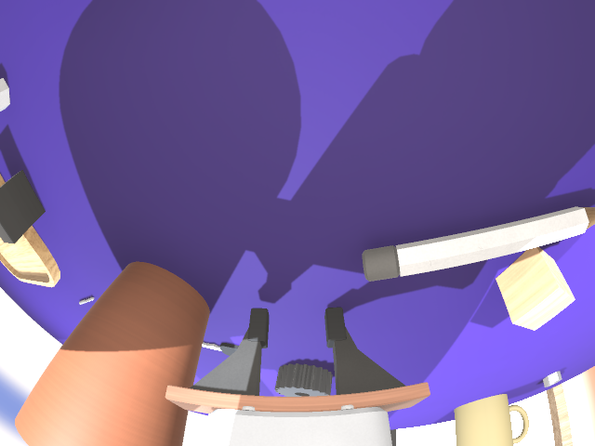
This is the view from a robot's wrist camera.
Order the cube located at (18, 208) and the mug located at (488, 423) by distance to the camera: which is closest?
The cube.
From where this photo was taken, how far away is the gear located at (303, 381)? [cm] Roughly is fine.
16 centimeters.
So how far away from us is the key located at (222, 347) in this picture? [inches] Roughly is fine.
6 inches.
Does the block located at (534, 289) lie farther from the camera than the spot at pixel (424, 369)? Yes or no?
No.
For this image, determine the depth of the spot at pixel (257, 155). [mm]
73 millimeters.
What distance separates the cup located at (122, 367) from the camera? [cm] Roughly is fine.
7 centimeters.
